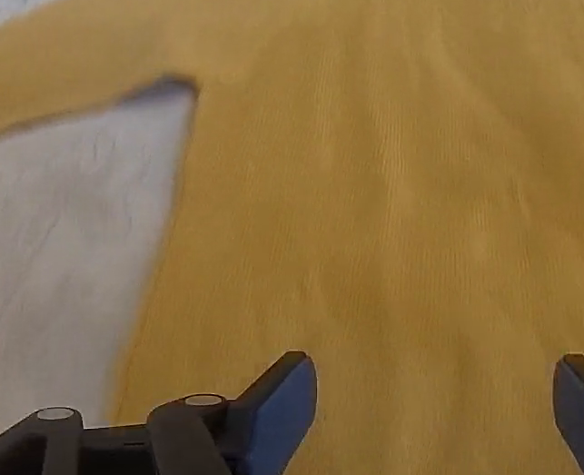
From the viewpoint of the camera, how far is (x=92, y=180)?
0.287 m

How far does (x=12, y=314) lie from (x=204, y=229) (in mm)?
83

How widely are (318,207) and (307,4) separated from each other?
0.154 m

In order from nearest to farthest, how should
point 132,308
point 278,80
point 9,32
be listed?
1. point 132,308
2. point 278,80
3. point 9,32

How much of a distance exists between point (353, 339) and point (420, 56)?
0.527 feet

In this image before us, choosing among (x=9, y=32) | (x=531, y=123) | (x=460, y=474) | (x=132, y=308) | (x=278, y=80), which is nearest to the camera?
(x=460, y=474)

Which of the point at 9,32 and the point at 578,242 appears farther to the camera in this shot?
the point at 9,32

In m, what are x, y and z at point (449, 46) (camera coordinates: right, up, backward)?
(0.075, 0.094, -0.316)

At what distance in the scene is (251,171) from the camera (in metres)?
0.274

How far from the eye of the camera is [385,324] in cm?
21.5

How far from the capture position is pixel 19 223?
27.4 centimetres

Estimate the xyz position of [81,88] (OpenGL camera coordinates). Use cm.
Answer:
(-11.1, 7.5, -33.3)

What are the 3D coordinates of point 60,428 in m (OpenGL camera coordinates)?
(-0.036, -0.029, -0.097)

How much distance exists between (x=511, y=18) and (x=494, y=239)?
0.156 m

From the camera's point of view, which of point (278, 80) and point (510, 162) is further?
point (278, 80)

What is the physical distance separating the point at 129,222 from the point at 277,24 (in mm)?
145

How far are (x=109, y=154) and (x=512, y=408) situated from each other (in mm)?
203

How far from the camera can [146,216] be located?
0.267 metres

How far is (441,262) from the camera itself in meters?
0.228

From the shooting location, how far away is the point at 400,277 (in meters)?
0.227

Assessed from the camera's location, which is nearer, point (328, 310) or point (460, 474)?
point (460, 474)

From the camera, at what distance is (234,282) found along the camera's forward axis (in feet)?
0.773

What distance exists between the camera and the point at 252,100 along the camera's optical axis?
0.305 metres
